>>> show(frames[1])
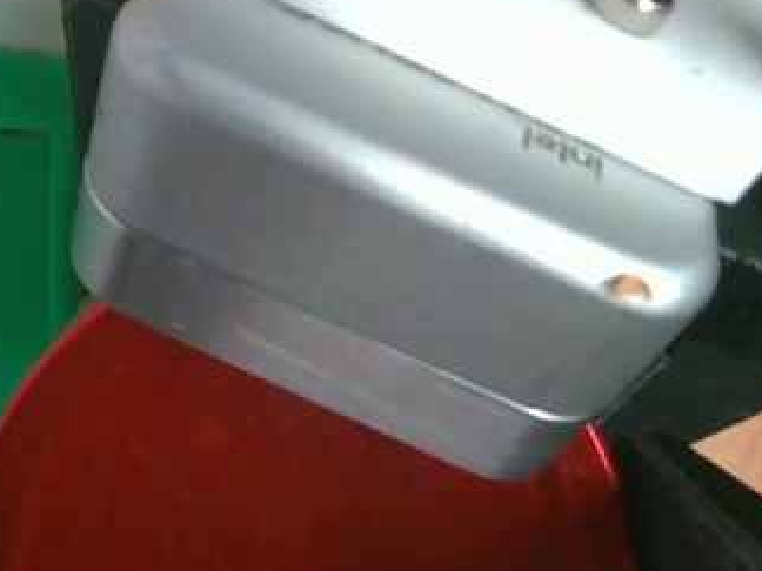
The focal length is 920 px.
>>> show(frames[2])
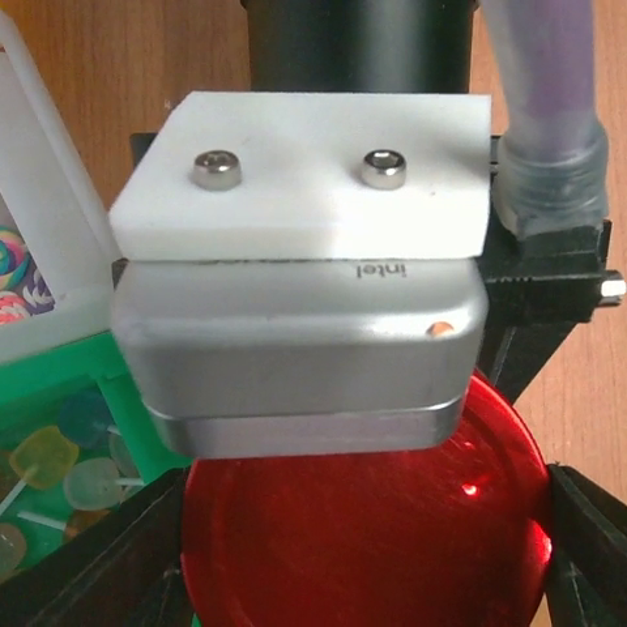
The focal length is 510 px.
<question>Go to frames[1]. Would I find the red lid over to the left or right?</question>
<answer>Left</answer>
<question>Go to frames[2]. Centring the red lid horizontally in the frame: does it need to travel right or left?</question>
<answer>Left</answer>
